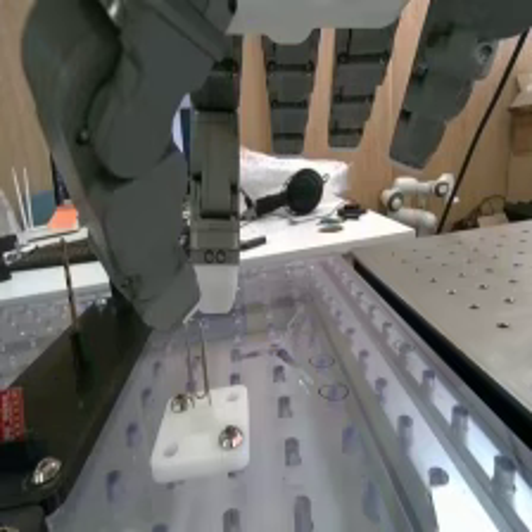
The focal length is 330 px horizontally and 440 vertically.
Judging from the image, the small white block at pixel x=186, y=445 is about 1.5 in long.
To grasp the small white block at pixel x=186, y=445, the gripper must open about 1.1 in.
